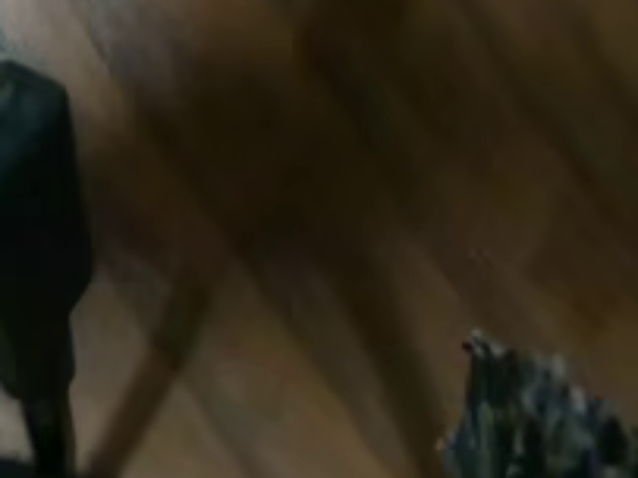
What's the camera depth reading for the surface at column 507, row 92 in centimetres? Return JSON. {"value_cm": 11.4}
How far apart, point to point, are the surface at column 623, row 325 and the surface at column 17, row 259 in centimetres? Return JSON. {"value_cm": 7.1}
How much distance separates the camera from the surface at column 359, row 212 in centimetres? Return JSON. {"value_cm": 11.7}
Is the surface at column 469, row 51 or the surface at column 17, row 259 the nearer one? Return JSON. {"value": "surface at column 17, row 259"}
